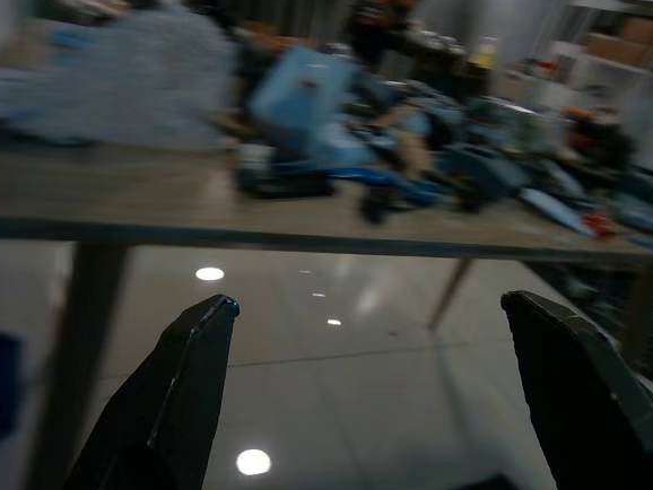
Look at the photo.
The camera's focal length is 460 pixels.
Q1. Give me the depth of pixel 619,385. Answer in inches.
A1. Estimated at 3 inches.

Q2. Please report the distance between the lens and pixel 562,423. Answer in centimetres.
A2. It's roughly 8 centimetres from the lens.

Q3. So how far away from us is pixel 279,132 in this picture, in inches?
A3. 19 inches, roughly.

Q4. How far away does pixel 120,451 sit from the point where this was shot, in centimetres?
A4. It's roughly 6 centimetres from the lens.

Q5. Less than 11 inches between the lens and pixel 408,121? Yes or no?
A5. no

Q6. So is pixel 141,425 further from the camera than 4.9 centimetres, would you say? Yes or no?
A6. yes

